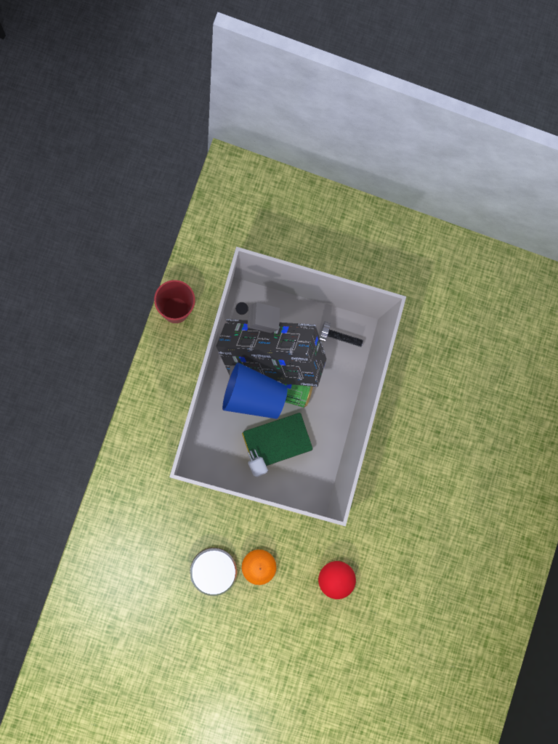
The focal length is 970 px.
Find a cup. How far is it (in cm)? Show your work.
Pixel: (253, 394)
Edges: (249, 414), (262, 374)
Size in the image = √((262 − 249)² + (414 − 374)²) = 42 px
Actual size ≈ 7.1 cm
Depth = focal length × actual size ÷ size in the image = 970 × 7.1 ÷ 42 = 164.0 cm
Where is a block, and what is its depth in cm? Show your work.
Pixel: (263, 317)
Edges: (248, 316), (279, 318)
Size in the image = √((279 − 248)² + (318 − 316)²) = 31 px
Actual size ≈ 5.4 cm
Depth = focal length × actual size ÷ size in the image = 970 × 5.4 ÷ 31 = 169.0 cm
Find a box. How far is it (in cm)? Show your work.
Pixel: (275, 351)
Edges: (217, 349), (325, 356)
Size in the image = √((325 − 217)² + (356 − 349)²) = 108 px
Actual size ≈ 19.2 cm
Depth = focal length × actual size ÷ size in the image = 970 × 19.2 ÷ 108 = 172.4 cm
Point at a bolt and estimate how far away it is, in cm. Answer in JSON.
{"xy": [338, 336], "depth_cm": 182.2}
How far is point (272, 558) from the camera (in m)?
1.752
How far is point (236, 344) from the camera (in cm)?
168.4
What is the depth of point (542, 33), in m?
2.845
